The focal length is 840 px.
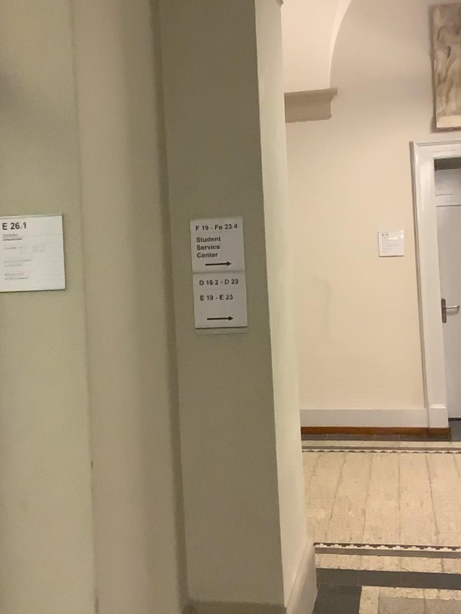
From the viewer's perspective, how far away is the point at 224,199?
10.5 ft

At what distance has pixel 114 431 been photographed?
2.55m

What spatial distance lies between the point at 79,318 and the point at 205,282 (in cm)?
91

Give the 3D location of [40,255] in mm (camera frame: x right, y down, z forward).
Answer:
(-533, -145, 2328)

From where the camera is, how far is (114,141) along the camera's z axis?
2600 millimetres

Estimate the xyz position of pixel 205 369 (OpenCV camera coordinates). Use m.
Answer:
(-0.10, 0.24, 3.25)

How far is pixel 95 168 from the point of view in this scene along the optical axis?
245 centimetres

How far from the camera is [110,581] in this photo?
2.49 m

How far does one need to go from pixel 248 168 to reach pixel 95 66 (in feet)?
2.95

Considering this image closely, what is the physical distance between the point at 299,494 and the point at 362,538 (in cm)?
148

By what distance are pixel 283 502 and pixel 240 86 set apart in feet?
5.26

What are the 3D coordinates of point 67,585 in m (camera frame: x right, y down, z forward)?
(-0.45, 0.77, 2.38)

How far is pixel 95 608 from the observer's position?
2384 mm

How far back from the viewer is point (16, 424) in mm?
2382

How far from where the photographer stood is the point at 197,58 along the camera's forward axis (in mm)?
3181

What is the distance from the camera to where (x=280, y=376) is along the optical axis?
3.33 metres
